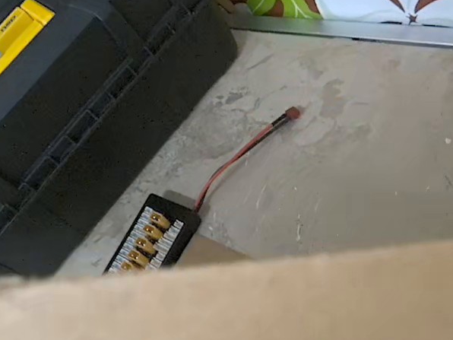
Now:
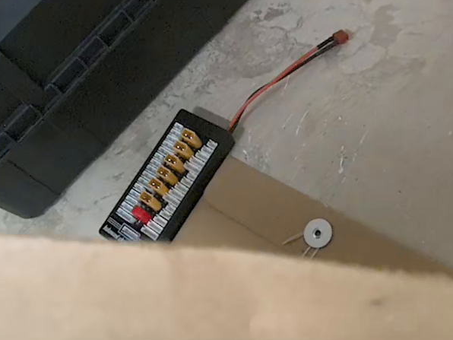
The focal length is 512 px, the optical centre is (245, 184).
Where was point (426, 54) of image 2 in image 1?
[371, 121]
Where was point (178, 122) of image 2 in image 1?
[148, 206]
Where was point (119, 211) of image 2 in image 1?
hidden
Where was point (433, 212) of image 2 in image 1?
hidden
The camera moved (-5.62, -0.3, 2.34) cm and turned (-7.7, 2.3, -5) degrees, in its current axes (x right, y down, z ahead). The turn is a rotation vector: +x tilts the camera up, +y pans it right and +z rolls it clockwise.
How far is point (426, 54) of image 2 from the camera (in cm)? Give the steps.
Match in image 1: (371, 121)
Lens distortion: small, but non-square pixels can throw off triangulation
Depth by eye ~ 47.1 cm
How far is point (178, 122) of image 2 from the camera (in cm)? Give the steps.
Match in image 1: (148, 206)
Lens distortion: small, but non-square pixels can throw off triangulation
Depth by eye ~ 51.6 cm
